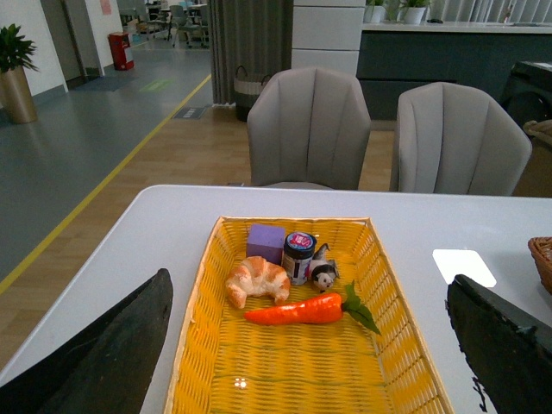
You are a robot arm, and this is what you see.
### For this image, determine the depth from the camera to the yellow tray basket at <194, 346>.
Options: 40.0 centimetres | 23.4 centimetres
40.0 centimetres

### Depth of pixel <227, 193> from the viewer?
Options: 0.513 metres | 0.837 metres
0.837 metres

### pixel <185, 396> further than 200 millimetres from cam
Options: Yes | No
Yes

